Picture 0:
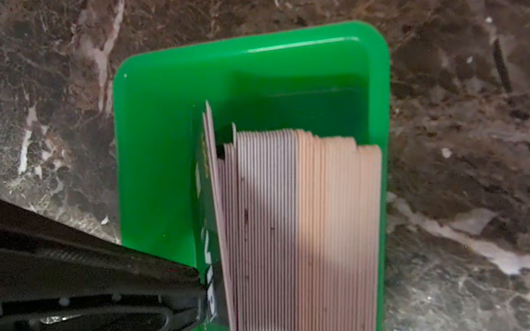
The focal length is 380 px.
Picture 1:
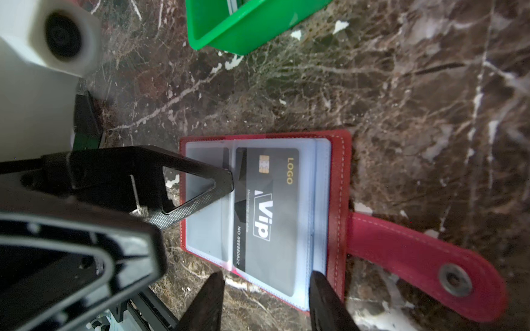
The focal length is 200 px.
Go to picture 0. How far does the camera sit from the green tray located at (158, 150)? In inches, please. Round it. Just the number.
6
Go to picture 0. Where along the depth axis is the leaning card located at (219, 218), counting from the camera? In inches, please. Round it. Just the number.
5
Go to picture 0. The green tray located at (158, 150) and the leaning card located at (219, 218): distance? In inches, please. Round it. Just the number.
2
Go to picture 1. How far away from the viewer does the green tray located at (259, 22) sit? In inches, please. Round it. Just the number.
5
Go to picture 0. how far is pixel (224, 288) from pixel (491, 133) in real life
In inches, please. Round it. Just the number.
4
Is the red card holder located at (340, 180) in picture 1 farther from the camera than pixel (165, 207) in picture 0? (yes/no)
No
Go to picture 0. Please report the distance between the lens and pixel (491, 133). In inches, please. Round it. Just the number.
5
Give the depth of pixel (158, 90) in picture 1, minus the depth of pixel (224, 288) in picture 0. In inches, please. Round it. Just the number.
5
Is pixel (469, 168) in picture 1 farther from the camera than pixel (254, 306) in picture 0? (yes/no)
No
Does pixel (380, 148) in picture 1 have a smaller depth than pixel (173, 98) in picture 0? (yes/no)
Yes
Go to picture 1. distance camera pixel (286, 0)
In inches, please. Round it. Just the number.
4
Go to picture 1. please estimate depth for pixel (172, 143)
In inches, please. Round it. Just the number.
9
